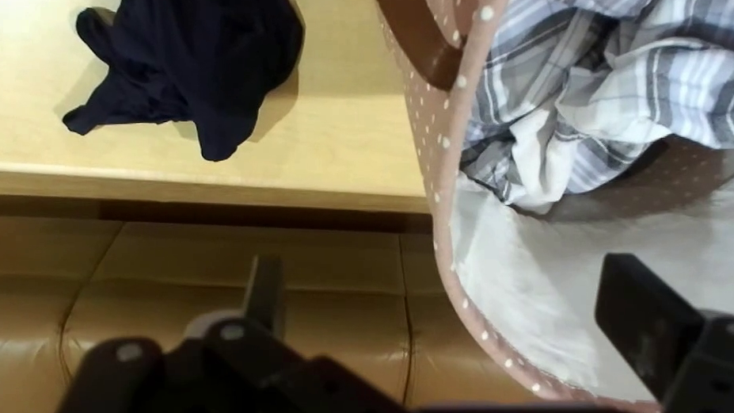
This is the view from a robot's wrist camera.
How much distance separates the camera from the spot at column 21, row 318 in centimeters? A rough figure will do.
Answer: Roughly 97 cm
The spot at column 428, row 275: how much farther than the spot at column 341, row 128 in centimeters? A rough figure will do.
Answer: Roughly 38 cm
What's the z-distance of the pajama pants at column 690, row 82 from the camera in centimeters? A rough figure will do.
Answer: Roughly 34 cm
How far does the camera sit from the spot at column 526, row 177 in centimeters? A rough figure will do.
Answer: Roughly 45 cm
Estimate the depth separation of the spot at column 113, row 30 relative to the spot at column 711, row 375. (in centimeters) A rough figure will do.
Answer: Roughly 52 cm
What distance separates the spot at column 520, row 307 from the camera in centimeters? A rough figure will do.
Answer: Roughly 39 cm
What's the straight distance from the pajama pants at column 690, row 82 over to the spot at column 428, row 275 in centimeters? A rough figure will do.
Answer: Roughly 82 cm
